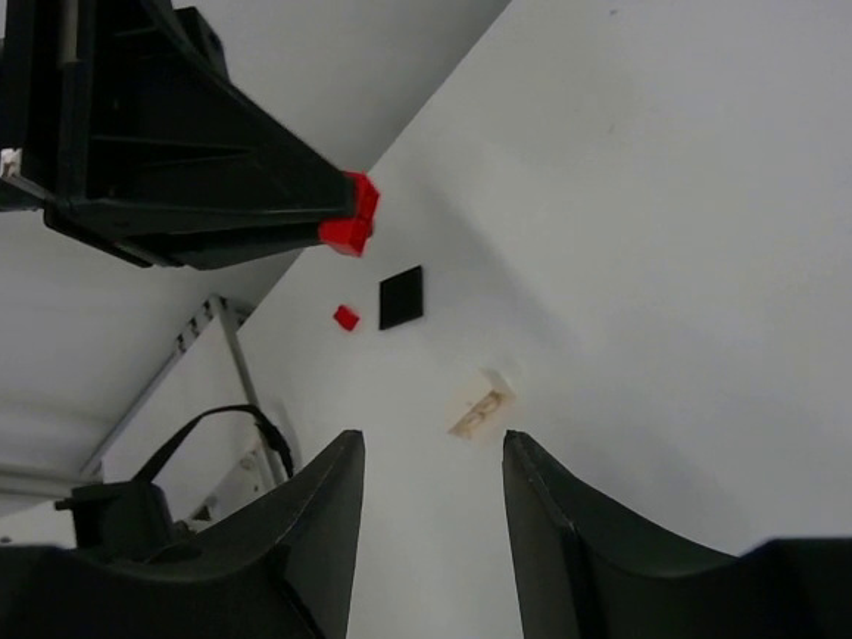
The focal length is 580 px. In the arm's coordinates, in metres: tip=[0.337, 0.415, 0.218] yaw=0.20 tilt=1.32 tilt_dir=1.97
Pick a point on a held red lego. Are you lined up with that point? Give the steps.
Held red lego: at (350, 227)
Where the gripper would land if lowered straight down: (685, 527)
Error right in the picture ≈ -0.027 m
Error up in the picture ≈ 0.075 m
Picture right, in the arm's axes = (cos(yaw), sin(yaw)) = (cos(0.20), sin(0.20)) = (0.980, 0.199)
Picture up, in the arm's axes = (-sin(yaw), cos(yaw)) = (-0.199, 0.980)
Move = error right × picture right + error up × picture up = -0.027 × (0.980, 0.199) + 0.075 × (-0.199, 0.980) = (-0.041, 0.068) m
Target = tip + move = (0.337, 0.415) + (-0.041, 0.068) = (0.296, 0.483) m
Length of the move = √((-0.041)² + 0.068²) = 0.079 m
Lined up (within 0.02 m)? 0.079 ≥ 0.02, so no
